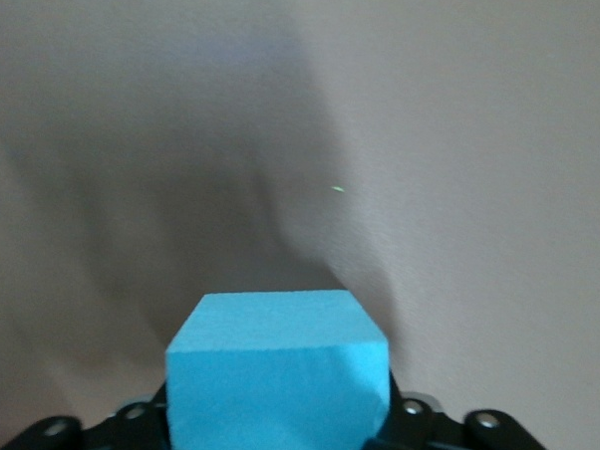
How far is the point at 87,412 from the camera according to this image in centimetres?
15.3

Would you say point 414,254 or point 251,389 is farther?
point 414,254

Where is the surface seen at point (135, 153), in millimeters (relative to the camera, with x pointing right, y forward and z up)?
(-62, 146, 27)

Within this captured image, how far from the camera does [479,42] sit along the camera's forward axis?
0.152m

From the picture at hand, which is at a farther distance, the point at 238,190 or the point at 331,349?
the point at 238,190

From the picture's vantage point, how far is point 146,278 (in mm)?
150

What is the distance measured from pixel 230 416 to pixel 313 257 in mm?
70

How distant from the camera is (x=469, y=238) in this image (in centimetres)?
15.8

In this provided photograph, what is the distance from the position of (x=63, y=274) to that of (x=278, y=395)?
0.101 metres

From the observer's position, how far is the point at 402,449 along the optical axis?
0.283ft

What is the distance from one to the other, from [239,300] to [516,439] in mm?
95

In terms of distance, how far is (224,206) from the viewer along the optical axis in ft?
0.493

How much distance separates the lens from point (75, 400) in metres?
0.152

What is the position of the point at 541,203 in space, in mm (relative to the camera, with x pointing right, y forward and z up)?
(102, 159, 9)

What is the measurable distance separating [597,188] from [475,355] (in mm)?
89

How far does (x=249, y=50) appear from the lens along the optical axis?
0.146 meters

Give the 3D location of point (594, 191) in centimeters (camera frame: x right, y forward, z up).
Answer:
(12.6, 16.0, 1.4)

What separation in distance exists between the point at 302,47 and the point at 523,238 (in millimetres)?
120

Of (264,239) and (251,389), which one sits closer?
(251,389)

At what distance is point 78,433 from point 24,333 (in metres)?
0.065

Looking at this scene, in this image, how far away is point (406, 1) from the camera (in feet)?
0.488
